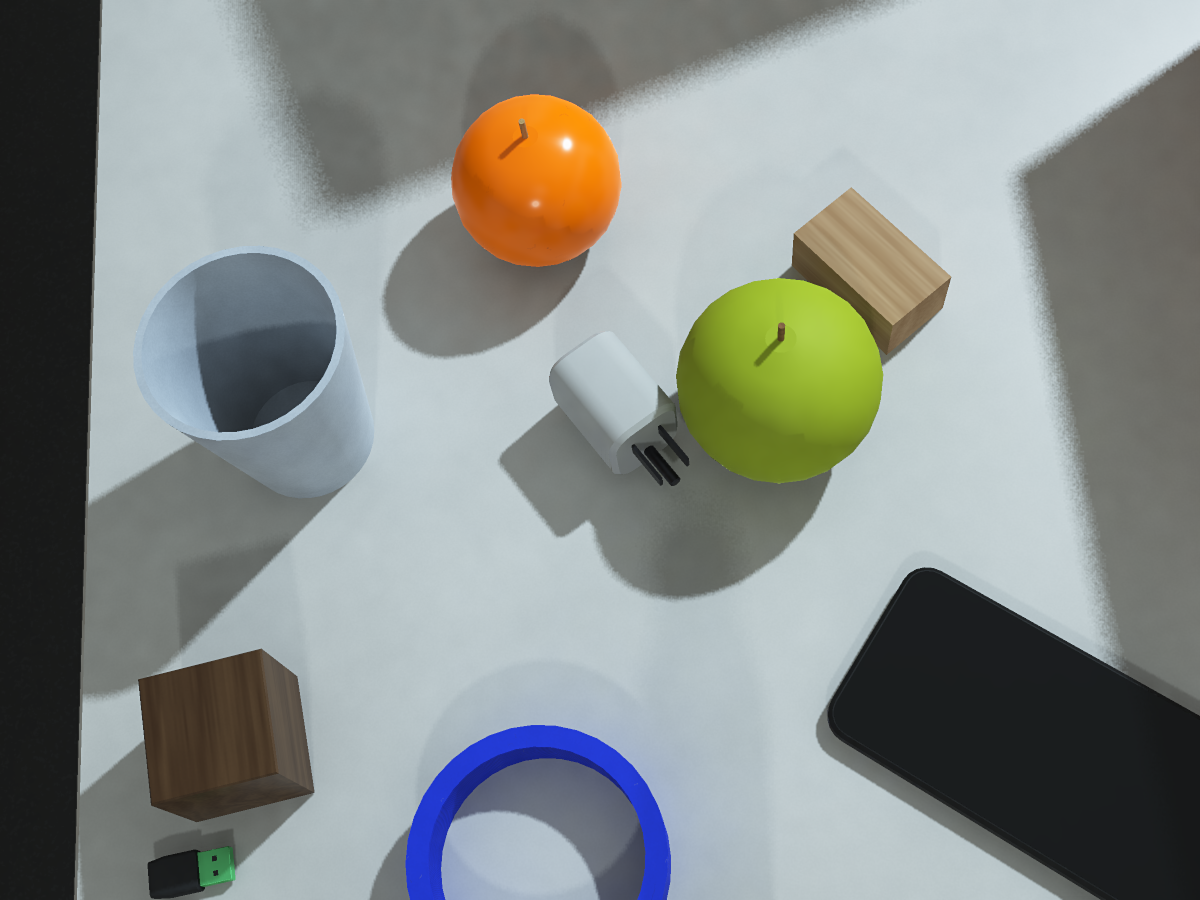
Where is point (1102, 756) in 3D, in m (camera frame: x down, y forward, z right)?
(0.108, 0.499, 0.177)

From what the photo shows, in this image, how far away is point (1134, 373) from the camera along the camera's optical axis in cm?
56.0

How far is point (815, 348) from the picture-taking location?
0.501 metres

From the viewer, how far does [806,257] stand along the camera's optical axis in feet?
1.883

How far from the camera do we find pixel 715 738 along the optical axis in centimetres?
52.2

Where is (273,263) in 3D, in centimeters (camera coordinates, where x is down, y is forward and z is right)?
(-6.8, 51.8, -12.0)

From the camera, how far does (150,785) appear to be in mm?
489

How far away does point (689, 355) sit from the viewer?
1.708 feet

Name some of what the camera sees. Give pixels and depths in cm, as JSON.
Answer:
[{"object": "cup", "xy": [258, 367], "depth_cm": 57.1}, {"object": "block", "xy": [870, 268], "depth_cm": 55.9}]

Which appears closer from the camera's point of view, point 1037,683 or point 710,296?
point 1037,683

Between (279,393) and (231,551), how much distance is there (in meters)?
0.069

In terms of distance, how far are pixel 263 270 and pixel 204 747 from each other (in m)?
0.173

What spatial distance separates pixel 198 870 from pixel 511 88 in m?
0.357

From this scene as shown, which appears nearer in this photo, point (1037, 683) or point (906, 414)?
point (1037, 683)

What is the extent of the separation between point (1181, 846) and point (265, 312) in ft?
1.260

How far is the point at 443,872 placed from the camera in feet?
1.684

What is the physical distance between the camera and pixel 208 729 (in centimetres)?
49.5

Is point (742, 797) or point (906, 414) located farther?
point (906, 414)
